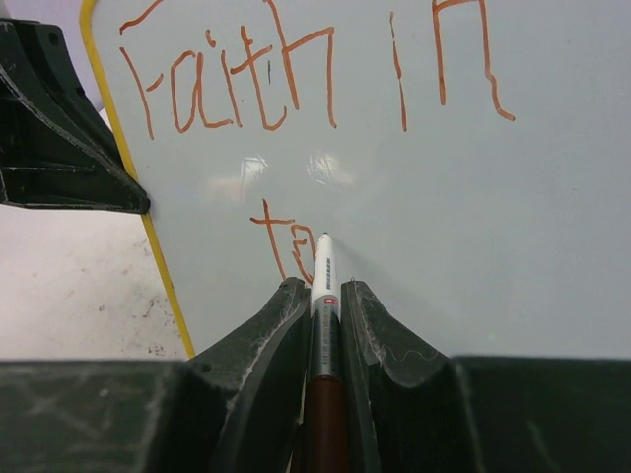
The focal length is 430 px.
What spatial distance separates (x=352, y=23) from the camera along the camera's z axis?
0.195m

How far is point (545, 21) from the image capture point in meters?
0.173

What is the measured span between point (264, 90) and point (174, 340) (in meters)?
0.271

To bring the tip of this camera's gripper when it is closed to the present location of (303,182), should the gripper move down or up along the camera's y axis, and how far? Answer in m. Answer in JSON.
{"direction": "up", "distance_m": 0.047}

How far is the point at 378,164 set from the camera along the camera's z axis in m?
0.218

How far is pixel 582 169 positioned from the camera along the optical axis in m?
0.192

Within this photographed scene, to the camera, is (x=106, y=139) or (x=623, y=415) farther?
(x=106, y=139)

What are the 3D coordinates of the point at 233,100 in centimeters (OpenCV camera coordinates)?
(-4.3, -7.2, 22.6)

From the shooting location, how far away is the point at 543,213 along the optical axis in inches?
8.03

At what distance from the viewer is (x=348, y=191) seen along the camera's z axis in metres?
0.228

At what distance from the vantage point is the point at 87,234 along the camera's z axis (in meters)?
0.553

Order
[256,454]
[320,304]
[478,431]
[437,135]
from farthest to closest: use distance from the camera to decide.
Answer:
1. [437,135]
2. [320,304]
3. [256,454]
4. [478,431]

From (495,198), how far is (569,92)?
0.185 ft

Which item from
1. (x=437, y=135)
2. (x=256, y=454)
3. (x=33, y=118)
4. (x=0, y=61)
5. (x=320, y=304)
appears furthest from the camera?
(x=33, y=118)

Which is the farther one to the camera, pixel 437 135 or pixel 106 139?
pixel 106 139

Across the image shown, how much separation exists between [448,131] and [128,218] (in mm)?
459

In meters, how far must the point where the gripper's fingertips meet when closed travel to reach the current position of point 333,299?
0.014

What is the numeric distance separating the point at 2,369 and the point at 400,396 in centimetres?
3.3

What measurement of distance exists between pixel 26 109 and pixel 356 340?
0.820 ft

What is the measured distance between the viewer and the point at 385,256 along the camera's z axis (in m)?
0.237

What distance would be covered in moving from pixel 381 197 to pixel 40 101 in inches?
7.74

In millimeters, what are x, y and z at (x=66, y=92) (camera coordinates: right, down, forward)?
(-149, -87, 261)

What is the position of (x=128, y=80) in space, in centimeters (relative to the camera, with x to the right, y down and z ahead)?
(-10.3, -8.6, 23.9)

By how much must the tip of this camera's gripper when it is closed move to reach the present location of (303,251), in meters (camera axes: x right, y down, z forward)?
(-0.011, -0.009, 0.101)

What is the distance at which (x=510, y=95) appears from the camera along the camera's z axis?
7.40 inches

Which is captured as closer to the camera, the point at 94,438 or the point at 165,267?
the point at 94,438

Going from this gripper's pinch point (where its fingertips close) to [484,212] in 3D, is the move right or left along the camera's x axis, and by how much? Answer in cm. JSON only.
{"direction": "right", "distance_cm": 8.2}
